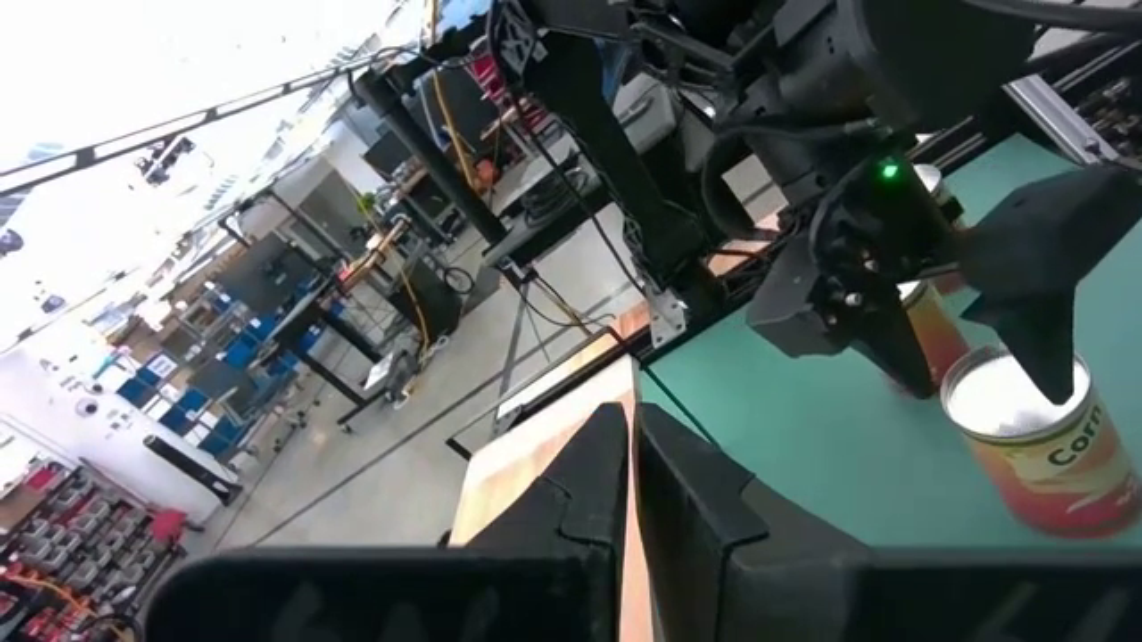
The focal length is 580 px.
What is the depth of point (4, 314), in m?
4.51
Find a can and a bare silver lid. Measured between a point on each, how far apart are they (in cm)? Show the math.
Can: pixel (1048, 452), depth ~ 29.1 cm
Bare silver lid: pixel (996, 403), depth ~ 30.8 cm
Offset across the image ~ 2.6 cm
Depth offset = 30.8 - 29.1 = 1.7 cm
Distance = sqrt(offset across the image**2 + depth offset**2) = sqrt(2.6**2 + 1.7**2) = 3.1 cm
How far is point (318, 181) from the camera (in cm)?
478.5
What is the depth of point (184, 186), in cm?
459.3
